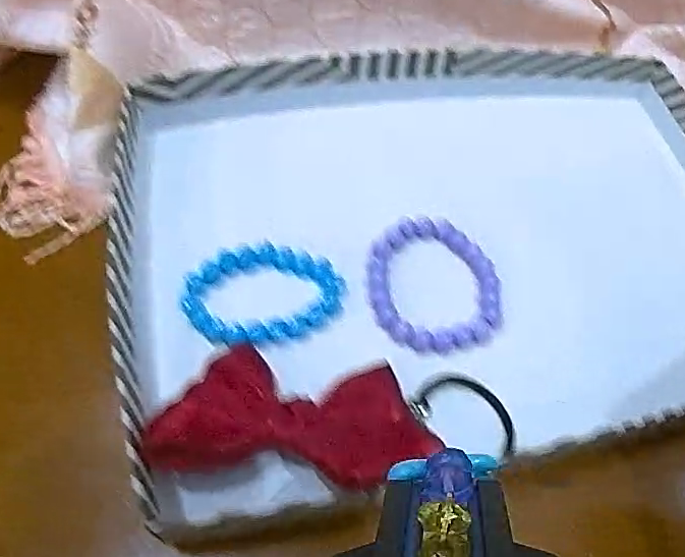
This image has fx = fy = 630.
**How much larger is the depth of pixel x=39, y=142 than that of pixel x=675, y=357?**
63 mm

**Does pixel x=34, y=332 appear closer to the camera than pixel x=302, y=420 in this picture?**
No

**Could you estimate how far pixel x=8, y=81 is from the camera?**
381 mm

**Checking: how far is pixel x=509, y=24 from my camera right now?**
385 mm

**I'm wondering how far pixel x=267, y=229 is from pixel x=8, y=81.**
246 mm

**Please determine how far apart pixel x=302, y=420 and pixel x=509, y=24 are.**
299 mm

